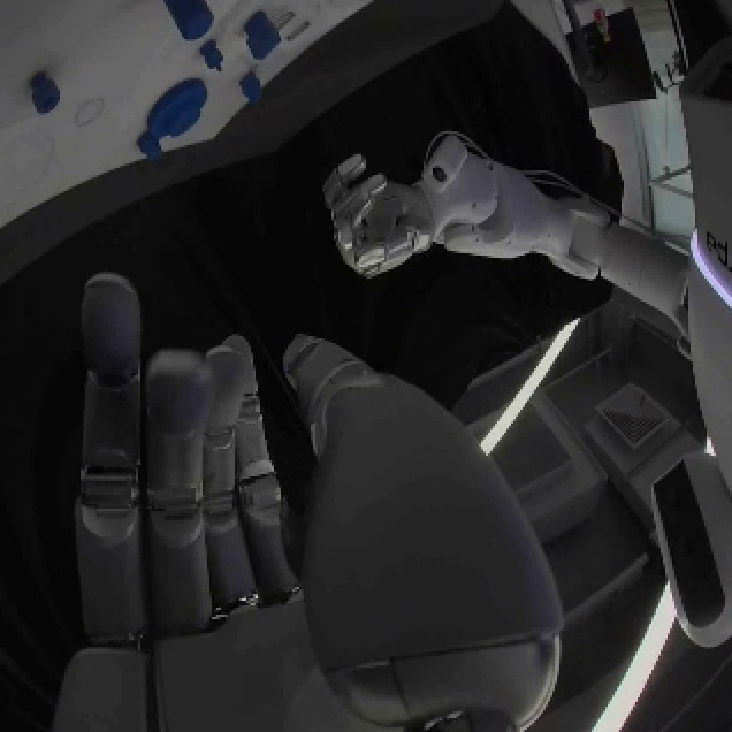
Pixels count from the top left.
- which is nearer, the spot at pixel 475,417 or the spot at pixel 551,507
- The spot at pixel 551,507
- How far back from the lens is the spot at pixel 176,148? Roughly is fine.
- 0.3 m
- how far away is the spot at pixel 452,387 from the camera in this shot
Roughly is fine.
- 1.2 m
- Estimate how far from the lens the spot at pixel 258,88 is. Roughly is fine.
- 0.3 m
